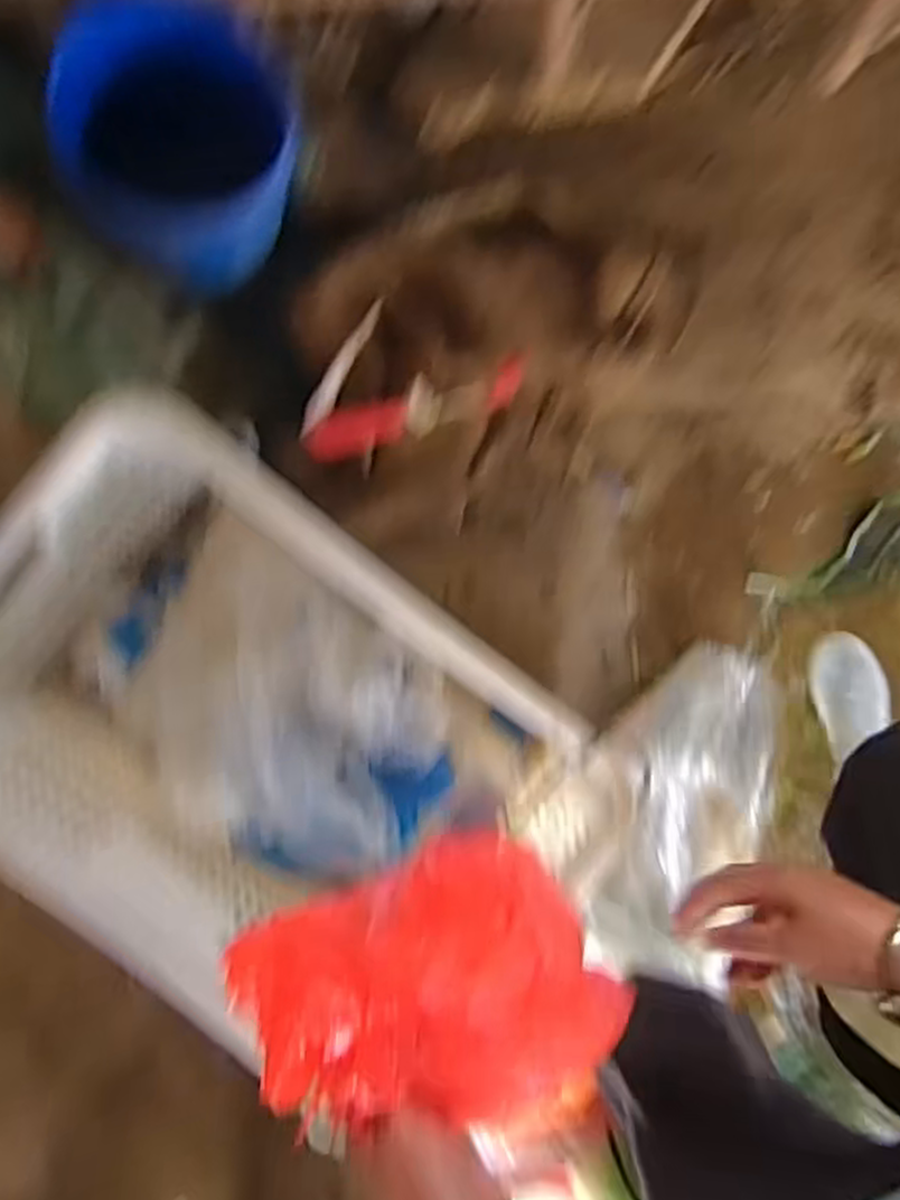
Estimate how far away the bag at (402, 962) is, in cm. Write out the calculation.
Edges: (225, 988), (630, 988)
Physical span ≈ 26.4 cm
Apparent span = 630 − 225 = 405 px
Focal length ≈ 860 px
Distance = focal length × physical span ÷ apparent span = 860 × 26.4 ÷ 405 = 56.1 cm
